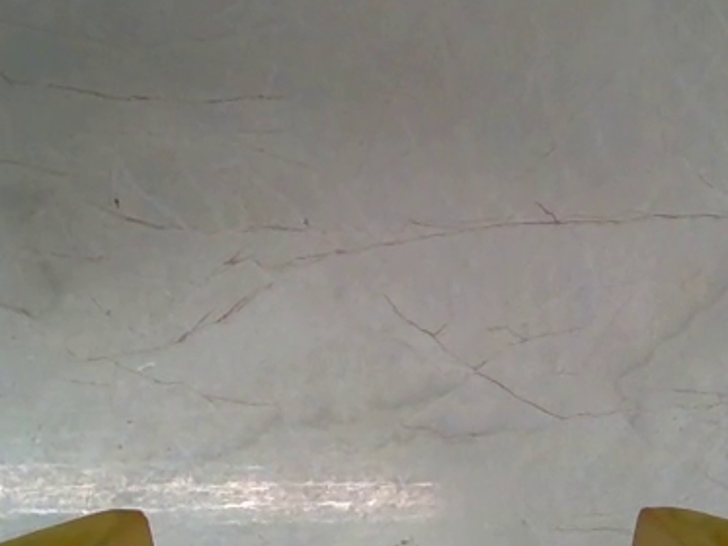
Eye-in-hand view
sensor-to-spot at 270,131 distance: 151 millimeters
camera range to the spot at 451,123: 164 millimeters
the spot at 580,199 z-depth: 180 millimeters
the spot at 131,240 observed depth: 147 millimeters
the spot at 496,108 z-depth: 167 millimeters
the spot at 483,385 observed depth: 182 millimeters
